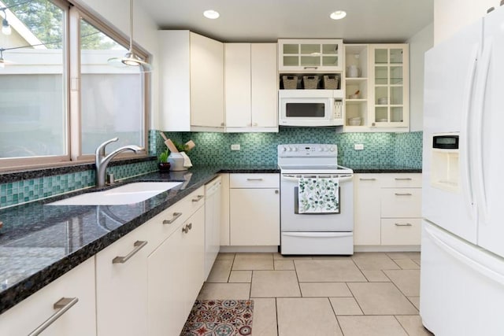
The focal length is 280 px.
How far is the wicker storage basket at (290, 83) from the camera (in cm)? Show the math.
Edges: (282, 82), (297, 82)
Real size ≈ 17.9 cm
Size in pixels = 297 - 282 = 15 px
Depth = focal length × real size / size in pixels = 280 × 17.9 / 15 = 334.1 cm
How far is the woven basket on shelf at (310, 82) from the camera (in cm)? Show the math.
Edges: (302, 82), (318, 82)
Real size ≈ 18.6 cm
Size in pixels = 318 - 302 = 16 px
Depth = focal length × real size / size in pixels = 280 × 18.6 / 16 = 325.5 cm
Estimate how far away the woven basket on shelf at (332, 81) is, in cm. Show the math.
Edges: (323, 81), (339, 81)
Real size ≈ 19.0 cm
Size in pixels = 339 - 323 = 16 px
Depth = focal length × real size / size in pixels = 280 × 19.0 / 16 = 332.5 cm
